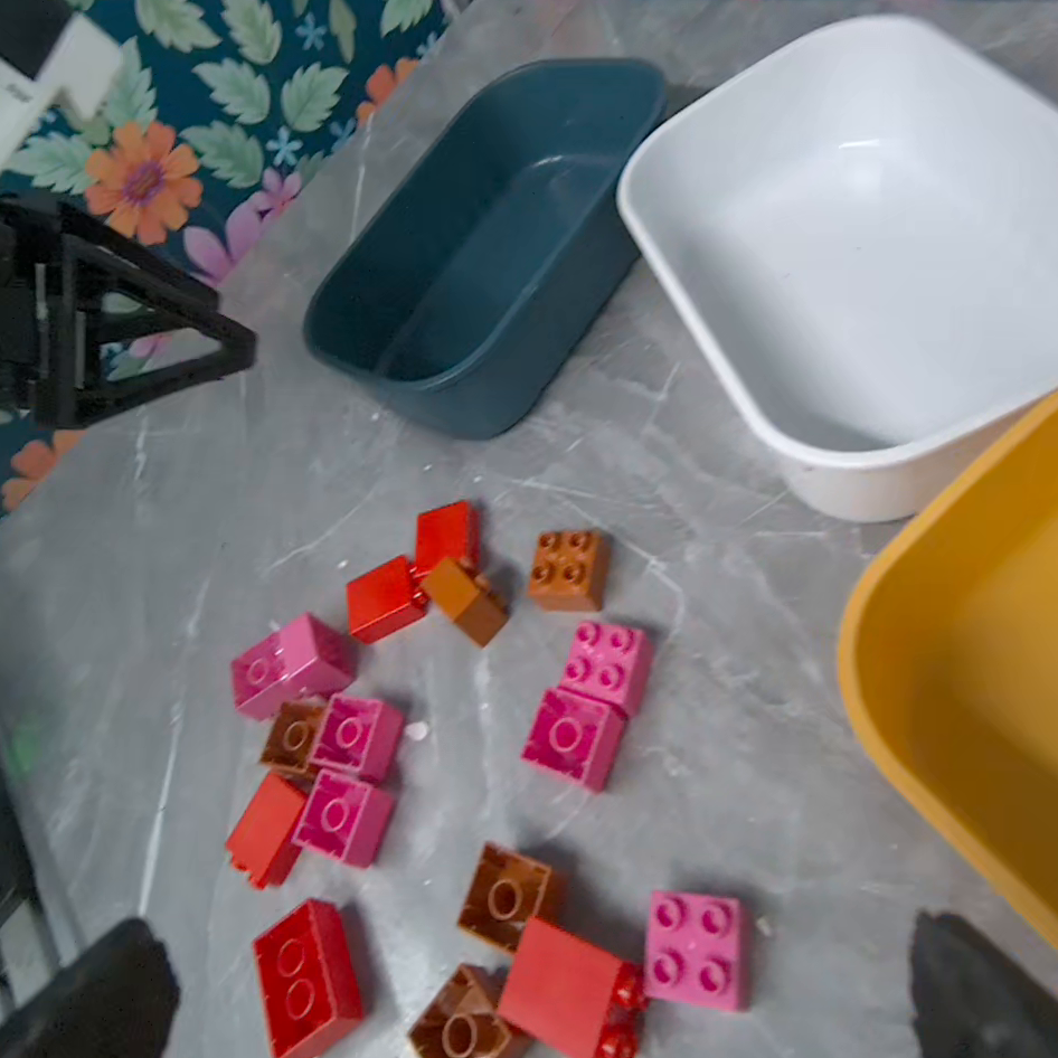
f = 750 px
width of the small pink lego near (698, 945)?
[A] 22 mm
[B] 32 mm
B

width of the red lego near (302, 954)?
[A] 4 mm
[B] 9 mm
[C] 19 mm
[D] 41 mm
D

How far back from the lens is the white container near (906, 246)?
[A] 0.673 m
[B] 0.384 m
B

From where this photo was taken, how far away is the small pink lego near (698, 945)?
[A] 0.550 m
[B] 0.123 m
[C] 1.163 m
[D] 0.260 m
D

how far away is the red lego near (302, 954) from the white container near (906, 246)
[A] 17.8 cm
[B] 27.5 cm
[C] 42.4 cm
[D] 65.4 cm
C

